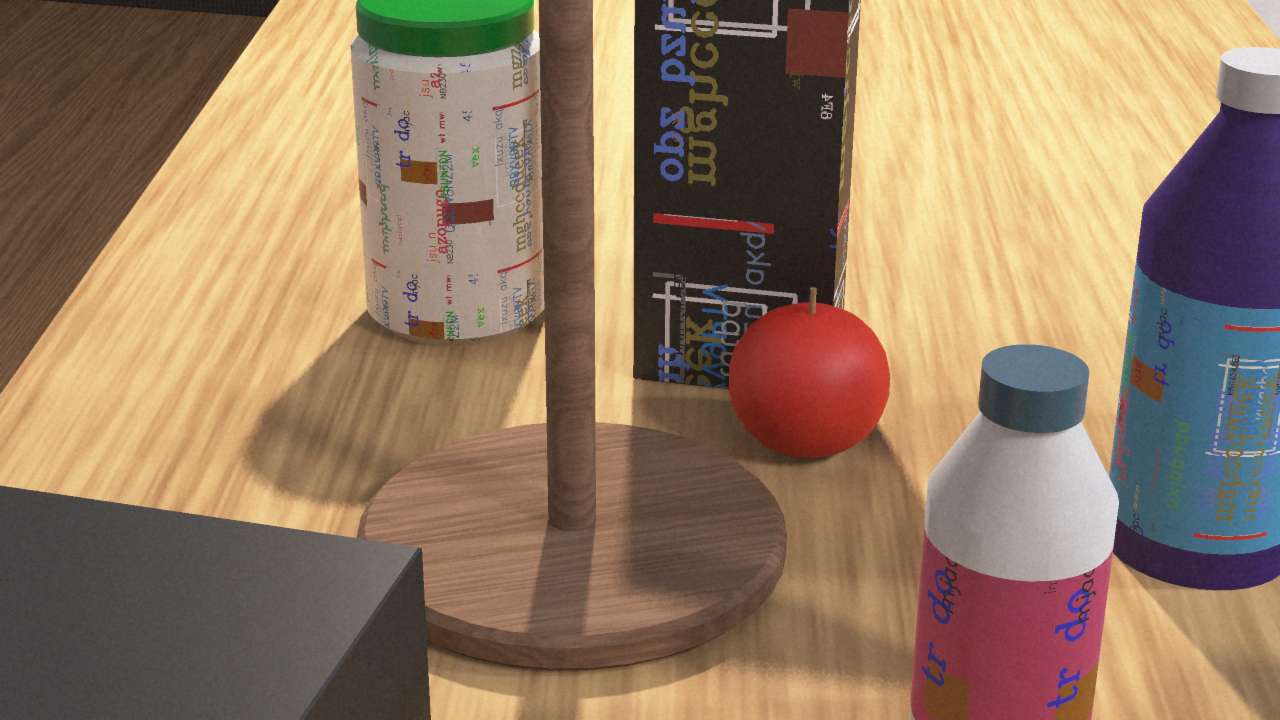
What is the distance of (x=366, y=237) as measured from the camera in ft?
2.862

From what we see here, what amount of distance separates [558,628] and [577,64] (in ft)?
0.604

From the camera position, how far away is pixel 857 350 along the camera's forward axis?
759 millimetres

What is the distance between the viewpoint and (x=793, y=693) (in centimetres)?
64.5

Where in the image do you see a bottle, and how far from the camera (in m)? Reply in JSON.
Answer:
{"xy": [1016, 551], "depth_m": 0.556}

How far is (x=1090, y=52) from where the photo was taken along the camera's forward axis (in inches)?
49.73

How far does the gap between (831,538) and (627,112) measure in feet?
1.574

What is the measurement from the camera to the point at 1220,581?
700 mm

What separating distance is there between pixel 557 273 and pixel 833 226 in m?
0.170

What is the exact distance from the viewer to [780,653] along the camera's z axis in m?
0.665

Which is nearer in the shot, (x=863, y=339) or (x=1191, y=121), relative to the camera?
(x=863, y=339)

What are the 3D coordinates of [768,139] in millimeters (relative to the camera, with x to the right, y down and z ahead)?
(51, -87, 786)

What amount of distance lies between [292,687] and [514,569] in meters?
0.164

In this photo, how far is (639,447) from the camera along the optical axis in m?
0.764

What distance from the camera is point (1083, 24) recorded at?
1.318 meters

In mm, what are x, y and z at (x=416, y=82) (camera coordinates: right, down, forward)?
(-92, -114, 817)

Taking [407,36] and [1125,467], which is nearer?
[1125,467]

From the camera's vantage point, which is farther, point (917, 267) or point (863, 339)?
point (917, 267)
